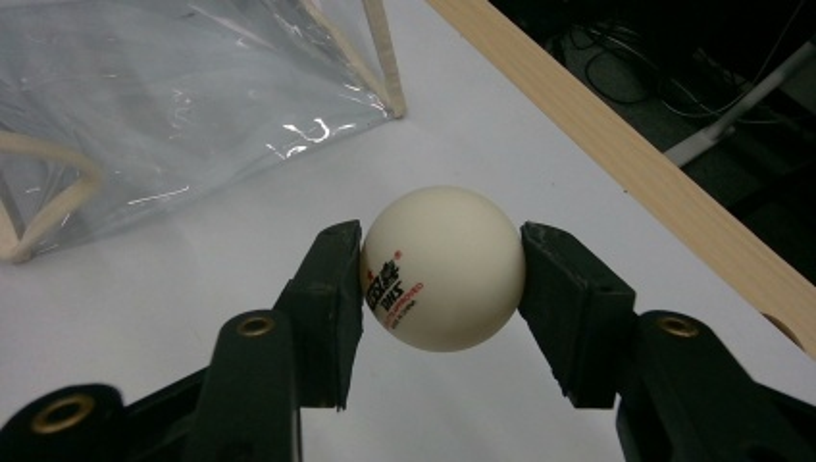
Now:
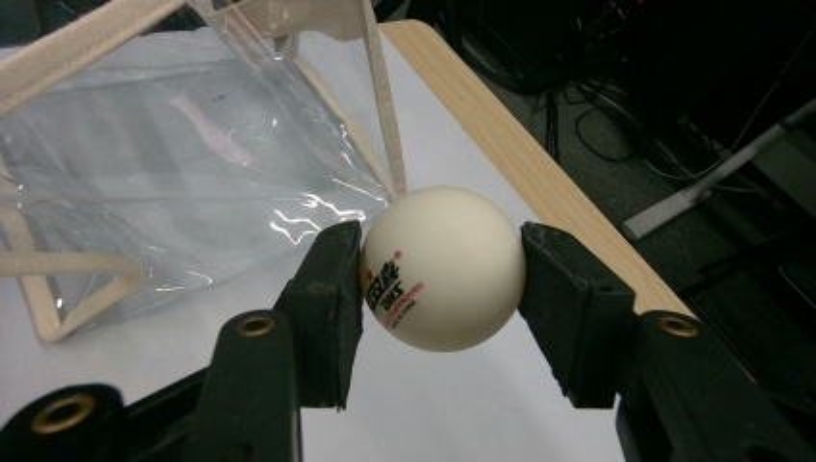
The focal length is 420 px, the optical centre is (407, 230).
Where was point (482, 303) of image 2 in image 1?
moved
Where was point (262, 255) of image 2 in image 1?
[245, 167]
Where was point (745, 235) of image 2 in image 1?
[774, 171]
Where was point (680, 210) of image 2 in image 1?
[703, 149]
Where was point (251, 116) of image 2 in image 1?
[225, 31]
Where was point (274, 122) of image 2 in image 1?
[251, 36]
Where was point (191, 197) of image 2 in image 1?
[163, 113]
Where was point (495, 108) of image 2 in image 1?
[497, 19]
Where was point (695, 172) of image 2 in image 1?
[716, 108]
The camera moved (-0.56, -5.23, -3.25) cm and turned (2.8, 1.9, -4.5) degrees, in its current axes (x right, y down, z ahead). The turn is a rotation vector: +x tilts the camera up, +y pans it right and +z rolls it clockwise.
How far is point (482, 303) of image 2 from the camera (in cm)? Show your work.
Same point in image 1: it moved, so can't triangulate
Depth ≈ 8.1 cm
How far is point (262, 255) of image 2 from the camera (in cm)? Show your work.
Same point in image 1: (245, 167)
Lens distortion: small
Without the rotation = (245, 167) rotated by (-2.8, -1.9, 4.5) degrees = (235, 174)
Parallax in y = 174 - 255 = -81 px
Pixels from centre = 174 - 230 = -56 px
Depth = (focal length × move down - pixels from centre × move ahead) / parallax = (420 × (-5.23) - (-56) × (-3.25)) / (-81) = (-2196.6 - 182) / (-81) = -2378.6 / (-81) = 29.4 cm
